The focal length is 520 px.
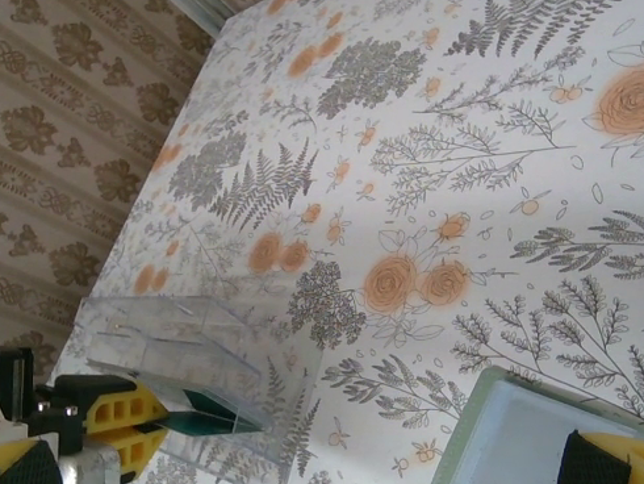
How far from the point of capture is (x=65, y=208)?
2.381 feet

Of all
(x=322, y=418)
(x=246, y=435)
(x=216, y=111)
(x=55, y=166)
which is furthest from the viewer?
(x=55, y=166)

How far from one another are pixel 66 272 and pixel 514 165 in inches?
25.47

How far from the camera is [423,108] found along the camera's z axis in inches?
15.59

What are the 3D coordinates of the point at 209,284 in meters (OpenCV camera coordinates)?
(-0.108, 0.041, 0.491)

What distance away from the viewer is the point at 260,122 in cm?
56.9

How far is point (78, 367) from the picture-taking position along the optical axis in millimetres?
610

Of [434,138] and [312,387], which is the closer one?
[312,387]

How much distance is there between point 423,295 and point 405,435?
84 millimetres

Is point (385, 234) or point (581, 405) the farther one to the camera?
point (385, 234)

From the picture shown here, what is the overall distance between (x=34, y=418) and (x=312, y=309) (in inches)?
7.75

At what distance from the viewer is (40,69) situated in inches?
27.44

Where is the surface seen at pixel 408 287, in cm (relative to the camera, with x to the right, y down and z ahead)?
(5.4, 2.9, 32.6)

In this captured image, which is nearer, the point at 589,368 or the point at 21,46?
the point at 589,368

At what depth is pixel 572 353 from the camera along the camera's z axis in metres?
0.242

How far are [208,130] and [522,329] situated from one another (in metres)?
0.507

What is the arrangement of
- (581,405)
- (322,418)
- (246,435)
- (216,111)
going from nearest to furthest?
1. (581,405)
2. (322,418)
3. (246,435)
4. (216,111)

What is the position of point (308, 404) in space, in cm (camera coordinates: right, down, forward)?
(-0.9, 10.8, 33.6)

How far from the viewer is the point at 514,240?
29.1 cm

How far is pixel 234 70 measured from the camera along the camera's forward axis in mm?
692

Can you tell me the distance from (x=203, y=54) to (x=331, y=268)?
2.032ft

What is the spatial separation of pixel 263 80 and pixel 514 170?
1.265 ft

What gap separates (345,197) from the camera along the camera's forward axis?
1.344ft
